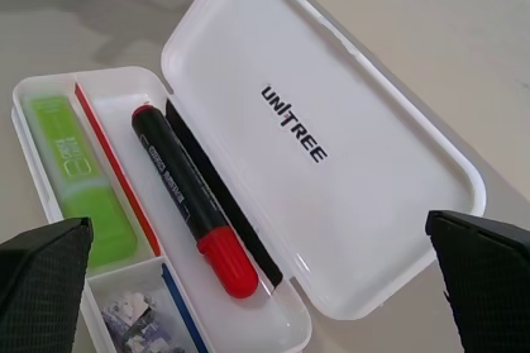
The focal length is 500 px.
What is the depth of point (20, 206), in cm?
25.9
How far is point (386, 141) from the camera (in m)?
0.23
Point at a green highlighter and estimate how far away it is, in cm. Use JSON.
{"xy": [82, 187], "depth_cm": 25.5}
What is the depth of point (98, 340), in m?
0.21
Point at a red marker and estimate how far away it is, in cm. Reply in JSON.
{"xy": [218, 242], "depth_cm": 24.6}
